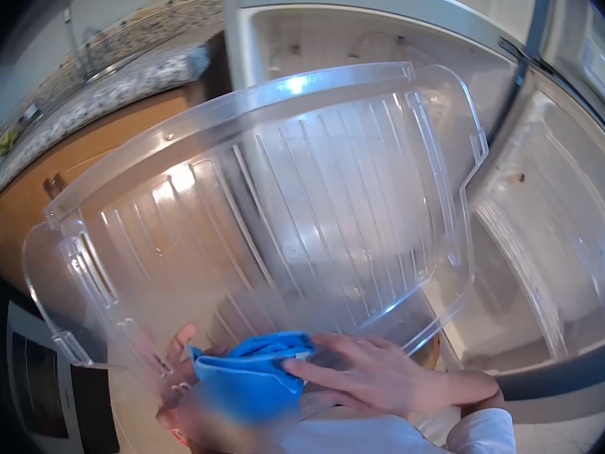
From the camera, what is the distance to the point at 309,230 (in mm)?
1257

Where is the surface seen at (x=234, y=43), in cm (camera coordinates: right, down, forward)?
(-9.7, -25.0, 23.3)

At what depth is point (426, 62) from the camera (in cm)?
47.4

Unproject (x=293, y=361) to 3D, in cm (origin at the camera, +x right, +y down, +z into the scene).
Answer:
(-0.9, 12.3, 18.7)

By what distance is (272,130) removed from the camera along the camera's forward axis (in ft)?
3.39

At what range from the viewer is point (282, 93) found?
0.17m

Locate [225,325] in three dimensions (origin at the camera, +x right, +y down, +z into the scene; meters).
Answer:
(-0.184, 0.232, 0.492)

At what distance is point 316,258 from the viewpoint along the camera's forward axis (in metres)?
1.34

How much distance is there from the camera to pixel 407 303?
30.3 centimetres

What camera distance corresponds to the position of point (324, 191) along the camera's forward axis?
105.4 cm

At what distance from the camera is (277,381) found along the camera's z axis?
8.05 inches

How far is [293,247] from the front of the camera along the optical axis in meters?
1.40
